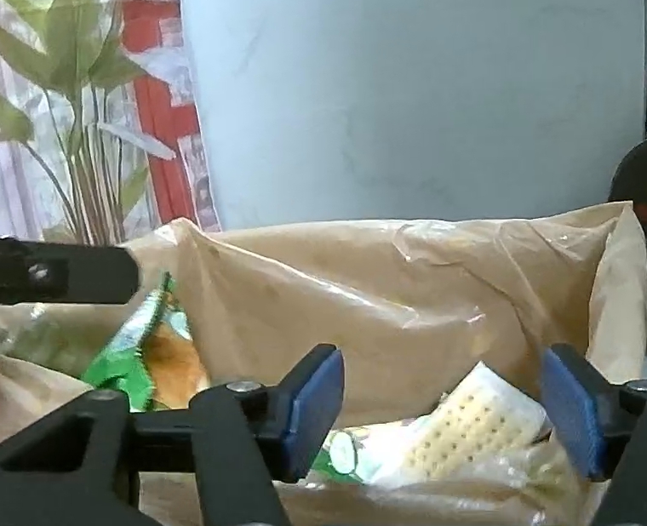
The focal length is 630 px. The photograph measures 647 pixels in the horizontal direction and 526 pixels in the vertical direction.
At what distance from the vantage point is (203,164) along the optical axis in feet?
3.01

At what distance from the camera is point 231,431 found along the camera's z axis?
86 millimetres

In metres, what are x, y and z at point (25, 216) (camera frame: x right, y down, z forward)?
(-0.354, -0.046, 0.691)

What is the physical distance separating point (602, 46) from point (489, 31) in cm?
33.1

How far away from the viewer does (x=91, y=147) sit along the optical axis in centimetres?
76.0

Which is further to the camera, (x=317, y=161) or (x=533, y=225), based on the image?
(x=317, y=161)

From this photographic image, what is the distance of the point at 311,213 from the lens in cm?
128.5

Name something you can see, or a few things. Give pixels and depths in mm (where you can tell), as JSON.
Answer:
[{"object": "bag", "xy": [411, 294], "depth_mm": 348}, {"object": "green packet", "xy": [139, 345]}, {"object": "cracker packet", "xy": [471, 426], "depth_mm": 298}]

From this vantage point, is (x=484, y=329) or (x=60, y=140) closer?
(x=484, y=329)

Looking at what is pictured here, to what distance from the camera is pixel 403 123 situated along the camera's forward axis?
1299 mm

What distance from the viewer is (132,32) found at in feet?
2.59

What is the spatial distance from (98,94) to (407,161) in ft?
2.40

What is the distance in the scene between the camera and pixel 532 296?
0.31 m

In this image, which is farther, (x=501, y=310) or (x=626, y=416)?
(x=501, y=310)

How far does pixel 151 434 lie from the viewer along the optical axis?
92 mm

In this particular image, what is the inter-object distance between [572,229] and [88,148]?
63.7 centimetres

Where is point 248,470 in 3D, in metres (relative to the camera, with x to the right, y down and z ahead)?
(-0.010, 0.026, 0.076)

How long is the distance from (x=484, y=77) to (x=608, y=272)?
1.21 meters
